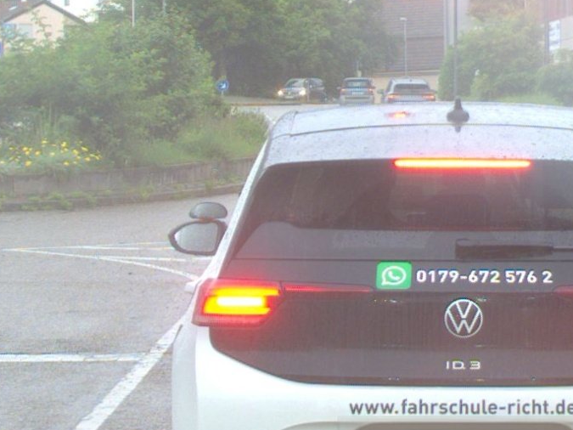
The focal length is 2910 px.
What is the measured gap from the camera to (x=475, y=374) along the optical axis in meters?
8.29

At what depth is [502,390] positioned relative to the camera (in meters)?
8.25

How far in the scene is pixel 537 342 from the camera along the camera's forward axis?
831 cm

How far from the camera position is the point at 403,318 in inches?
329

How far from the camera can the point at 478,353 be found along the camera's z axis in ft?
27.1

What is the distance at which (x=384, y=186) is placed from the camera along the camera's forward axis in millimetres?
8489

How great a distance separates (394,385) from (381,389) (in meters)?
0.06

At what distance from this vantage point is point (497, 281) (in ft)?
27.5

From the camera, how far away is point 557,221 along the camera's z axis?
327 inches

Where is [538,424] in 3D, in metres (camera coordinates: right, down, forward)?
(0.72, 0.59, 8.26)

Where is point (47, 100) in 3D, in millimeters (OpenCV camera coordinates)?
(-3343, -1590, 40899)

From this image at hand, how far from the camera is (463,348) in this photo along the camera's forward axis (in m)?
8.34

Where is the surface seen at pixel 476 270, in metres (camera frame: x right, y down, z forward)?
(0.54, 0.16, 8.32)
